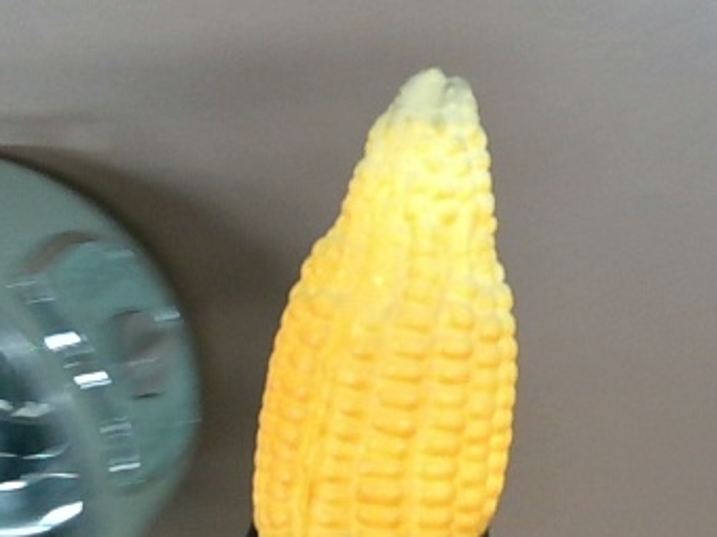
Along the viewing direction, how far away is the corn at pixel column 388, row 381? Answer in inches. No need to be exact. 5 inches.
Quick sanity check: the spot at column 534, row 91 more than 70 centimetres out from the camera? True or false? False.
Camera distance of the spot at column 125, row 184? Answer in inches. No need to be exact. 17 inches.
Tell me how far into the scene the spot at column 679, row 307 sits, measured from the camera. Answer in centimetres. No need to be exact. 41 centimetres.
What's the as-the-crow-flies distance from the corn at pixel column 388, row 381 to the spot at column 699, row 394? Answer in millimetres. 351 millimetres.
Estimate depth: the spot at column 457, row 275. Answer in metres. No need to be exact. 0.13 metres.
